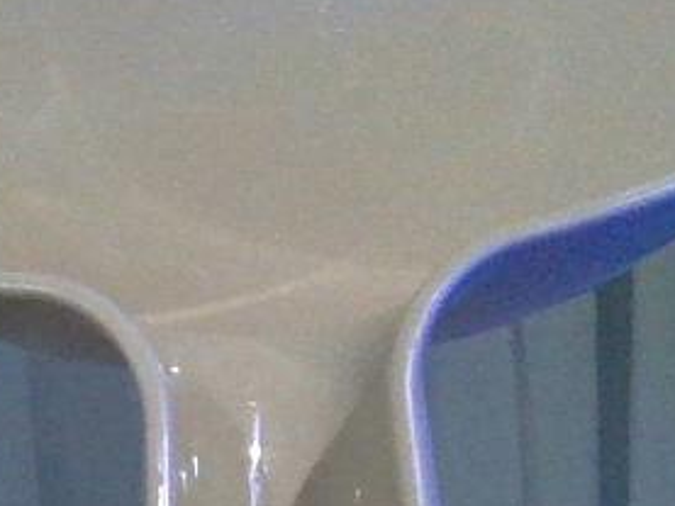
spatial distance pixel <88, 25> to pixel <505, 86> (mm): 82
spatial distance pixel <664, 6> to pixel <530, 429> (mm): 626
spatial distance pixel <332, 280> to pixel <259, 40> (mm): 54
pixel <505, 86> camera distance (mm): 188
pixel <259, 40> depth value (mm): 193
estimated depth of pixel <383, 1> (mm): 196
estimated depth of pixel <88, 25> (mm): 197
distance from camera to pixel <664, 6> (mm): 192
